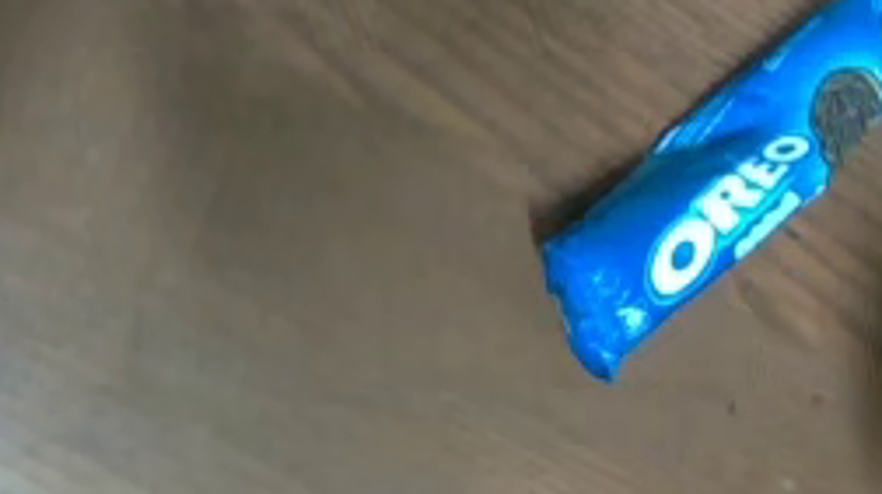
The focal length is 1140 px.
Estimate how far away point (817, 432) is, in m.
0.447
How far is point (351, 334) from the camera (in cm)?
40.7
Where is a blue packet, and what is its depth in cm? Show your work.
Position in the image: (743, 162)
Endpoints: (686, 116), (782, 223)
Size in the image = sqrt((782 - 686)^2 + (223 - 116)^2) = 144 px
Actual size ≈ 5.5 cm
Distance = focal length * actual size / size in the image = 1140 * 5.5 / 144 = 43.5 cm
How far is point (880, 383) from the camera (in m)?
0.456
